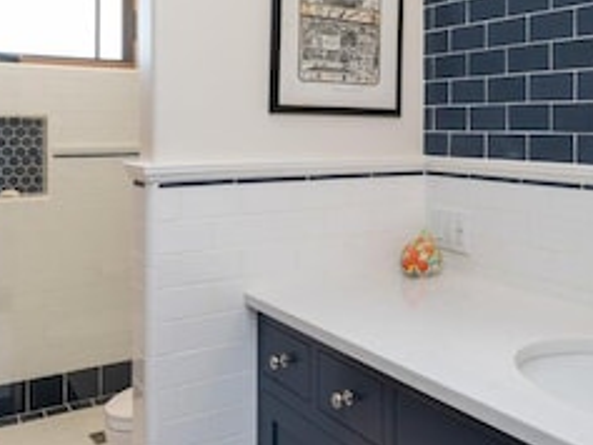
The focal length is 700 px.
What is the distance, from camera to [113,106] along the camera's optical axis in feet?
9.91

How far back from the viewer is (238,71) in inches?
72.0

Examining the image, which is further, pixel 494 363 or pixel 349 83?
pixel 349 83

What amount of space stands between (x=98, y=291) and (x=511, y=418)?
2.39 m

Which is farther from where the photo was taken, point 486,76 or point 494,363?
point 486,76

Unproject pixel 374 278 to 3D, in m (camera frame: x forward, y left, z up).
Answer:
(1.97, -0.23, -0.15)

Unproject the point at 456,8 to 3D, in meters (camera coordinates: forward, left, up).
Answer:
(1.96, -0.48, 0.64)

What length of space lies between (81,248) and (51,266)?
0.12 m

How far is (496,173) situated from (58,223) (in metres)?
1.87

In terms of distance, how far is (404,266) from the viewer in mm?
1972

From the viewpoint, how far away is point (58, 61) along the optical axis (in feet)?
9.64

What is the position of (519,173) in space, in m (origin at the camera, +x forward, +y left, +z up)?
(1.76, -0.59, 0.13)

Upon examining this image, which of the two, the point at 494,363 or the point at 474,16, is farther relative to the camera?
the point at 474,16

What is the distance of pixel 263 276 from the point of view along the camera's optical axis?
1912mm

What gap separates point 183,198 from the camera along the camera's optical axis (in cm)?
179

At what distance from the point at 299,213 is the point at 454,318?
22.4 inches

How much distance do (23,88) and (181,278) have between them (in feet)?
4.77

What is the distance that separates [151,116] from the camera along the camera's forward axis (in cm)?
176

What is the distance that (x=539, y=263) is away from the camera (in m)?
1.72

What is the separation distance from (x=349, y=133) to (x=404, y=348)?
0.84m

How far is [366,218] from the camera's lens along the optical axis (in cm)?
203
